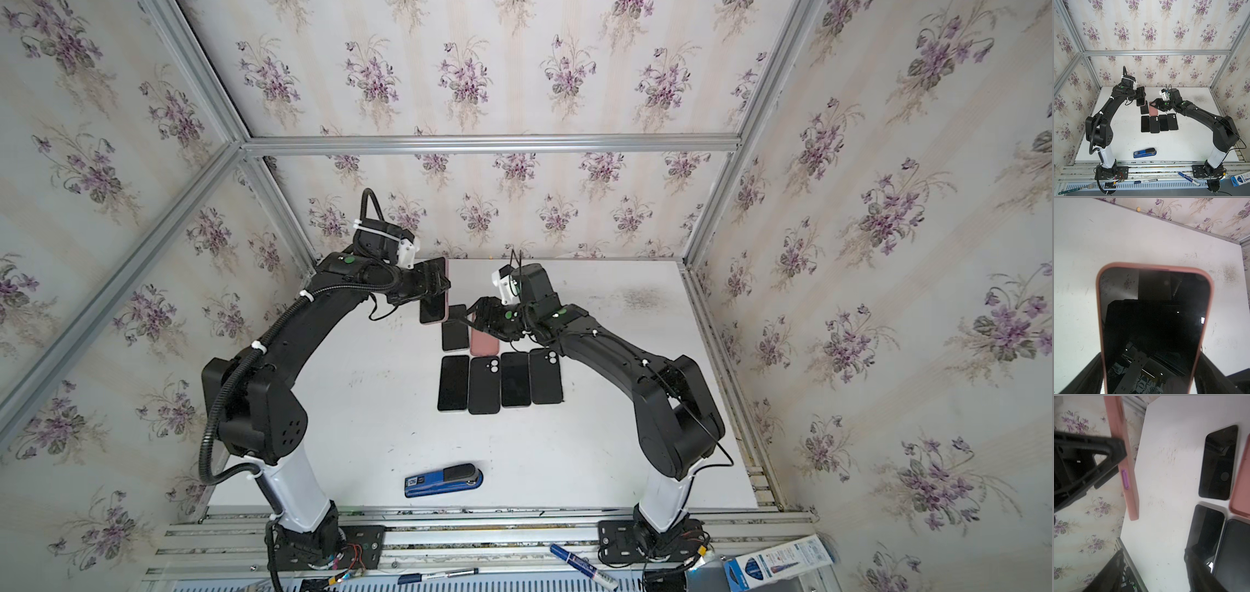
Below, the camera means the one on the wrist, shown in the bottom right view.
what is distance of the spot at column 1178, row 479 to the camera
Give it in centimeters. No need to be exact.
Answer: About 34 centimeters.
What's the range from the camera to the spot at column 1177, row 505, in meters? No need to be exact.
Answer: 0.34 meters, roughly.
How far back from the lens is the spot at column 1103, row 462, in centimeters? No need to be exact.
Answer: Roughly 10 centimeters from the viewpoint.
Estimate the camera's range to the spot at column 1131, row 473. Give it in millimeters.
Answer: Its depth is about 121 millimeters.
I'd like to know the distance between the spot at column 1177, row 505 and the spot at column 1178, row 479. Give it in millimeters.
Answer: It's about 74 millimeters.
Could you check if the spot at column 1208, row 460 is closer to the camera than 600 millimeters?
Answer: Yes
